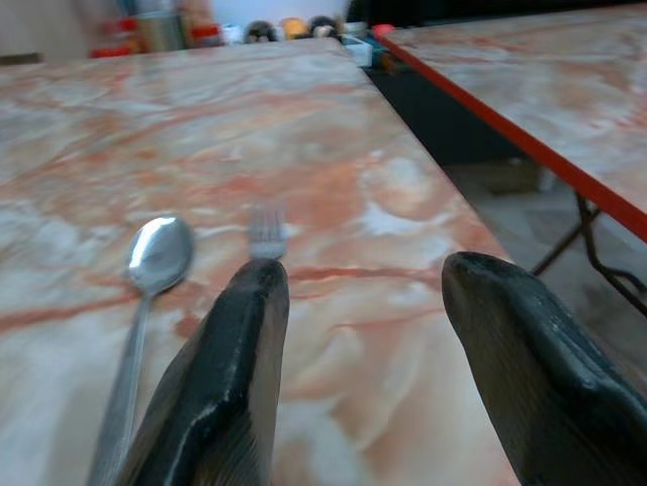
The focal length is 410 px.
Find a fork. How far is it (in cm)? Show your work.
Pixel: (266, 232)
Edges: (248, 230), (284, 230)
Size in pixels = 284 - 248 = 36 px
Actual size ~ 2.6 cm
Depth = focal length * actual size / size in pixels = 410 * 2.6 / 36 = 29.6 cm
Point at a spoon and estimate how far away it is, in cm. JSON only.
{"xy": [160, 258], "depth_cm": 25.1}
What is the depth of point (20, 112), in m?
0.570
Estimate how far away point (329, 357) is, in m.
0.198
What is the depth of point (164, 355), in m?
0.205
